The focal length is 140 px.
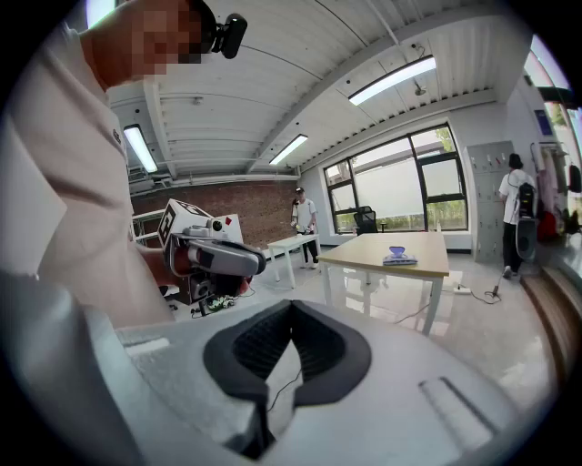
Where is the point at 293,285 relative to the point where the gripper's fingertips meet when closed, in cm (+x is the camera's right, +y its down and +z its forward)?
(2.5, 90.1, 223.2)

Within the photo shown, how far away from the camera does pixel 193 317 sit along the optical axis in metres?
1.708

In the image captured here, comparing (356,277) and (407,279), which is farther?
(356,277)

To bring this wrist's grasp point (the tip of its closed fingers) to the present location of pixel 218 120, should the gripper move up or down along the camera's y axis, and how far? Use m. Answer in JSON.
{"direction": "up", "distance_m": 1.878}

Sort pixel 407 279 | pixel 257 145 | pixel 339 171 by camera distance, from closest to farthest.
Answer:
pixel 407 279
pixel 257 145
pixel 339 171

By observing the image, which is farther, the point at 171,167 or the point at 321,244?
the point at 321,244

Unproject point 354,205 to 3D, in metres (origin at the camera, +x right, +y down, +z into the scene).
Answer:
(1.925, -0.823, 4.002)

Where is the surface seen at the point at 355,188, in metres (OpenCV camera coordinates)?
(1.876, -1.280, 3.781)

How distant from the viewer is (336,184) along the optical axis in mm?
4243

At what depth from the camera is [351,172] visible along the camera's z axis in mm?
3738

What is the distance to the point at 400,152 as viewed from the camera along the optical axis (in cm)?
256.6

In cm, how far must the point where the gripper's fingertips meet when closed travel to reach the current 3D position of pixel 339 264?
111.2

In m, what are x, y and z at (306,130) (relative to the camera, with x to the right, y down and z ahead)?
(0.301, -2.213, 2.591)

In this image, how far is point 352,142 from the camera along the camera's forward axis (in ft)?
9.958

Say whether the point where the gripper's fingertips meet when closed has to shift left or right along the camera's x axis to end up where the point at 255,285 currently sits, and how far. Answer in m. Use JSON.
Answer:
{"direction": "left", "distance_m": 0.773}

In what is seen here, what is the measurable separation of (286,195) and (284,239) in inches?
101.55

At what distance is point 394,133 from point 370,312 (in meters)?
3.621

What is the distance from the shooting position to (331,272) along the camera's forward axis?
2.696 meters

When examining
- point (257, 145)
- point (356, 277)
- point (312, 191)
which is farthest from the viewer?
point (312, 191)

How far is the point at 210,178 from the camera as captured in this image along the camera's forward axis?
3.106 meters

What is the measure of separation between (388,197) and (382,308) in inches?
115.83

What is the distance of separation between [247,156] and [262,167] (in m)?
0.939

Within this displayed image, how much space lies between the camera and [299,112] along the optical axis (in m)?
1.744

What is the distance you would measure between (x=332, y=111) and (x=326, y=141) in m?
1.193

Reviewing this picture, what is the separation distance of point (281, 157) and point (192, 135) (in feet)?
6.310

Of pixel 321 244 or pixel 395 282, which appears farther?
pixel 321 244

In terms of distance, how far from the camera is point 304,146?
10.858 ft
